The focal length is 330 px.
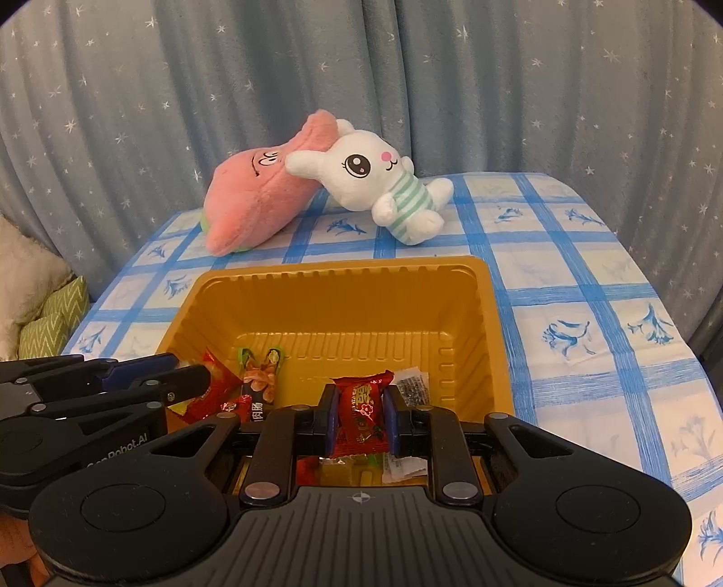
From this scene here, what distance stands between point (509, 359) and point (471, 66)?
45.2 cm

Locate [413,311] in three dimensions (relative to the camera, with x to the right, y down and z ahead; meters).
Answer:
(0.046, -0.001, 0.291)

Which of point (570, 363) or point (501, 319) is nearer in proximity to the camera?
point (570, 363)

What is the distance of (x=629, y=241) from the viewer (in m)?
0.699

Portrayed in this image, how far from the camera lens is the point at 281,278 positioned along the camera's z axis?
293 millimetres

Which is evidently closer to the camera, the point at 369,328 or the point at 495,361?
the point at 495,361

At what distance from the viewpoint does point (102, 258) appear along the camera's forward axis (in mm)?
844

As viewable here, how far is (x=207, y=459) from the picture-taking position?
0.209ft

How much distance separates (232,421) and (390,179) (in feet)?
1.091

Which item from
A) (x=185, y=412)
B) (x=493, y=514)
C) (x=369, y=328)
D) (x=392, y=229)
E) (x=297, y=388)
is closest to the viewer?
(x=493, y=514)

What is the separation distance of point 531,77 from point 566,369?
536mm

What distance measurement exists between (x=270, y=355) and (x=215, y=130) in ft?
1.740

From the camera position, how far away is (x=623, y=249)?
0.340m

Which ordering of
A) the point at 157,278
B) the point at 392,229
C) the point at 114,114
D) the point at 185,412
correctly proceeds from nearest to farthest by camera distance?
1. the point at 185,412
2. the point at 392,229
3. the point at 157,278
4. the point at 114,114

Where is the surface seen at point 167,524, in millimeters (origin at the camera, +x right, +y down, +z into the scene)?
(-33, 36, 42)

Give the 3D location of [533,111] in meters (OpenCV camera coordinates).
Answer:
(0.326, -0.380, 0.493)

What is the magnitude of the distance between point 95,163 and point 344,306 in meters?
0.786

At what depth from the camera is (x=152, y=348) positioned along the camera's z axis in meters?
0.350

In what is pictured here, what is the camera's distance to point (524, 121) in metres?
0.511

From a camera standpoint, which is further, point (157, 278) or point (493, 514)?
point (157, 278)

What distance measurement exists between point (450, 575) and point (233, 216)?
0.406m

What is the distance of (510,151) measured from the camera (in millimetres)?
560

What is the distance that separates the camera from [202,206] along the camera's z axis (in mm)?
666
